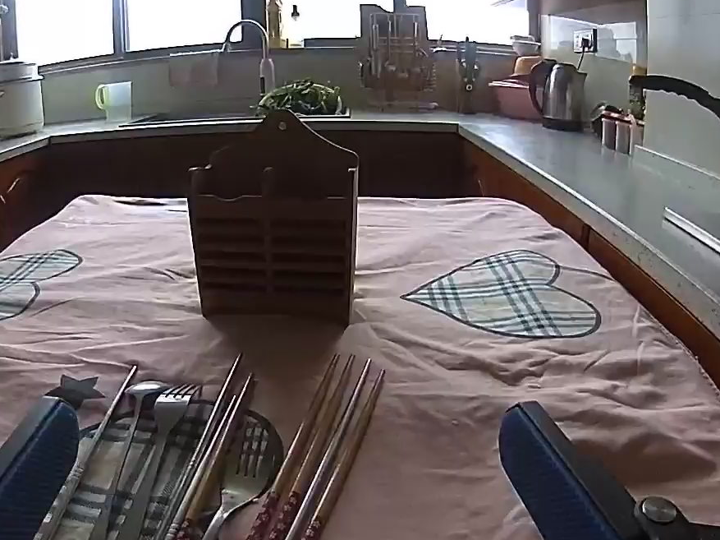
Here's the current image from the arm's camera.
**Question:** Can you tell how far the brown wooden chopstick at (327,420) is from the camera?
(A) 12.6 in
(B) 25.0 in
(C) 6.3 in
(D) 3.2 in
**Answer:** A

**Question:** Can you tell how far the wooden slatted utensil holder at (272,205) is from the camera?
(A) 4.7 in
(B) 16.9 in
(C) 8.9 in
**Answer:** B

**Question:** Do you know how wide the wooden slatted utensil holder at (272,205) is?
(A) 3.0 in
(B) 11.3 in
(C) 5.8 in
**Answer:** C

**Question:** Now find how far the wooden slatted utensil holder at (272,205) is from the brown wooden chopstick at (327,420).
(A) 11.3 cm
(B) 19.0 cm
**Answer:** B

